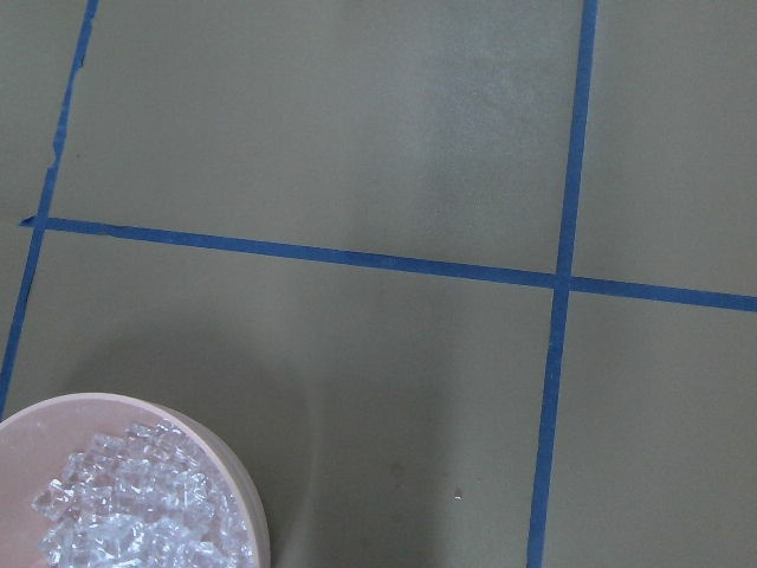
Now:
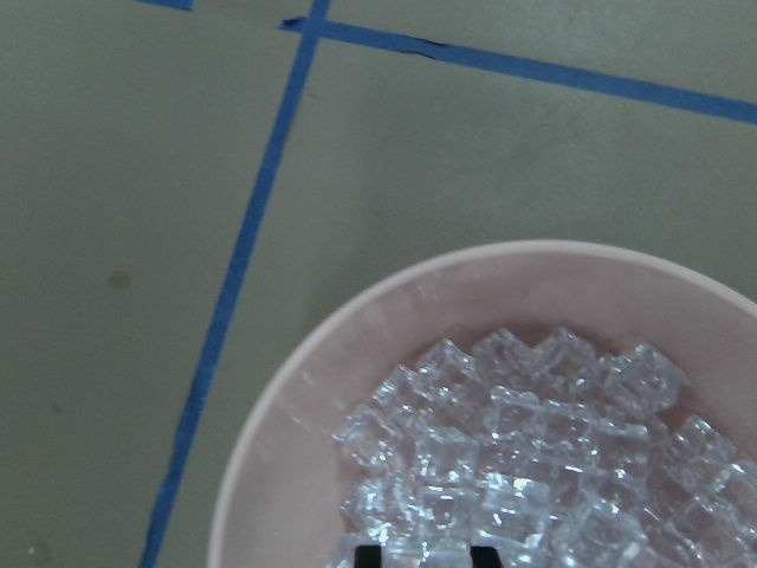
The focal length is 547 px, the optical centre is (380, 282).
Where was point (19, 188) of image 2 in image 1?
out of view
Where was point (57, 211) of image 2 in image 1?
out of view
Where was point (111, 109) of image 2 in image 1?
out of view
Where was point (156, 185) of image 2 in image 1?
out of view
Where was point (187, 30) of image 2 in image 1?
out of view
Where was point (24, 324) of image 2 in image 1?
out of view
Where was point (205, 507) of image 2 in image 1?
out of view
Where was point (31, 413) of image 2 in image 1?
out of view
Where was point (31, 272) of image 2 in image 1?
out of view
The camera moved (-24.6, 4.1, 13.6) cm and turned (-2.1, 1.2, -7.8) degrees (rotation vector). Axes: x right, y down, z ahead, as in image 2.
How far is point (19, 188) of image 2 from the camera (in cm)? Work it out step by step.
In image 1: out of view, so can't triangulate
Estimated depth ~ 32.1 cm
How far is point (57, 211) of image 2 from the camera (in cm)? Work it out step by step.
In image 1: out of view, so can't triangulate
Estimated depth ~ 31.6 cm
